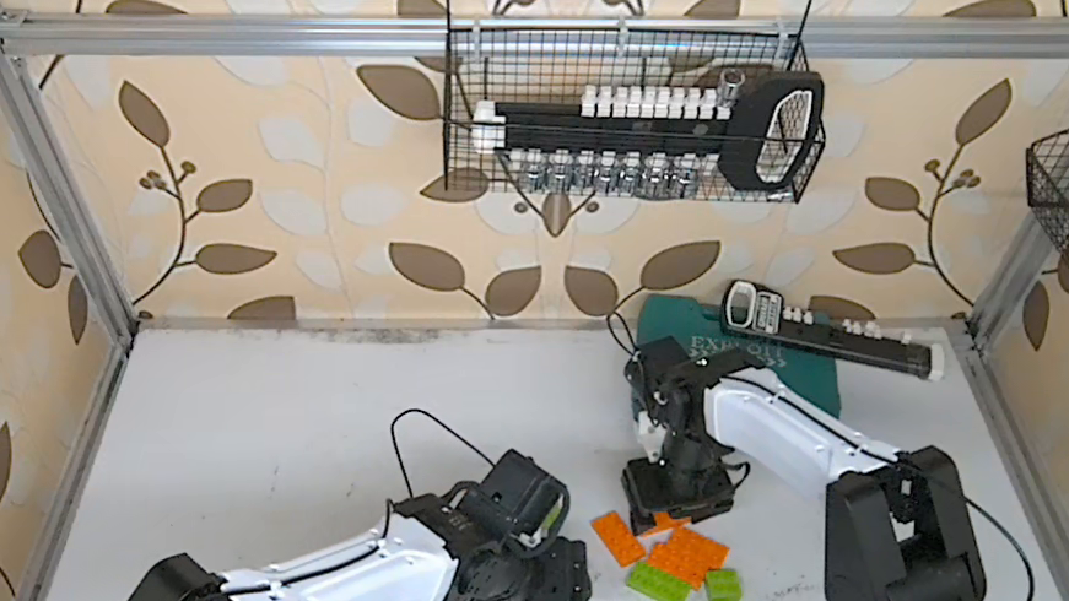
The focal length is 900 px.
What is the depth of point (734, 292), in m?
1.174
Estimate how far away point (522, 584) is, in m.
0.777
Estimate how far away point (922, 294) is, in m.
1.224
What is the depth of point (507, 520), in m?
0.710
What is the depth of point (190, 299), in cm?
124.5
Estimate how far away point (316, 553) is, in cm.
57.5
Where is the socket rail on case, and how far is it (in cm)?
(748, 307), 116.1 cm
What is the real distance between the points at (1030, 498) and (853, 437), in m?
0.554
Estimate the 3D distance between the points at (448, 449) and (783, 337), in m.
0.516
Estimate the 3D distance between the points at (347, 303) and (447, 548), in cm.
67.8
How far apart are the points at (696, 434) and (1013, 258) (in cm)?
63.8
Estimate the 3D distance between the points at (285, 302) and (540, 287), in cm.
35.2
